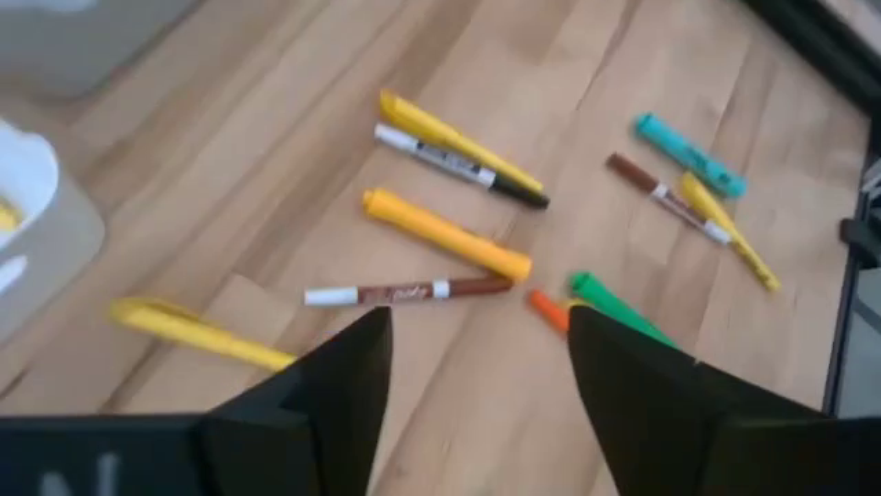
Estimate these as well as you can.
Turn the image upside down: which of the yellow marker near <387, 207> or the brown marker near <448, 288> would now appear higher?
the brown marker
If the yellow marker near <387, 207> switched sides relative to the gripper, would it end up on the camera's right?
yes
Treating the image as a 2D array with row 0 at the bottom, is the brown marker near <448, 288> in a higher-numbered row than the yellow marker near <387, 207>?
no
